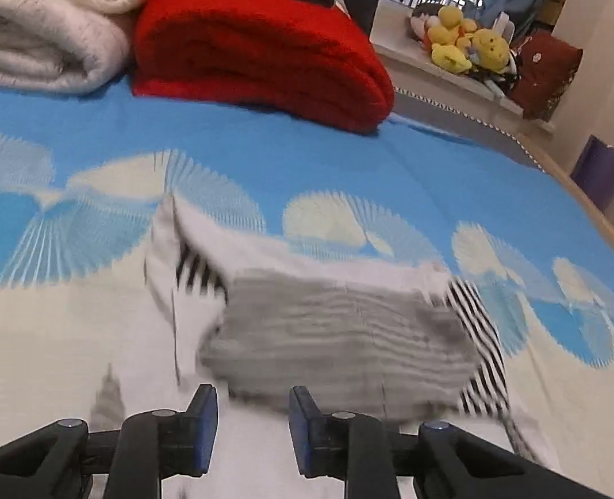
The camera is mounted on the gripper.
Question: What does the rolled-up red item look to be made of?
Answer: Soft, fluffy fabric

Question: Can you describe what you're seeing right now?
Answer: My gripper is over a bed with a patterned sheet, where a grey and white garment with striped parts is spread out, with a rolled red blanket behind it and yellow plush toys on a ledge in the background.

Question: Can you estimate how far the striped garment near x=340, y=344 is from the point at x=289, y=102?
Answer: Approximately 24.9 inches.

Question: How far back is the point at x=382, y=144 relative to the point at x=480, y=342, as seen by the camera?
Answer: It's 17.0 inches deeper.

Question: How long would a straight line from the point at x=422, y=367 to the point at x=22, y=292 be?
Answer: Around 16.2 inches, point to point.

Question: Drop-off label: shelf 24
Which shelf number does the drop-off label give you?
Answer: The label gives shelf 24.

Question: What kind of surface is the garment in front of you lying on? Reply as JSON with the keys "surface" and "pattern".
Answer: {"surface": "bed", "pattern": "blue and cream with fan-like shapes"}

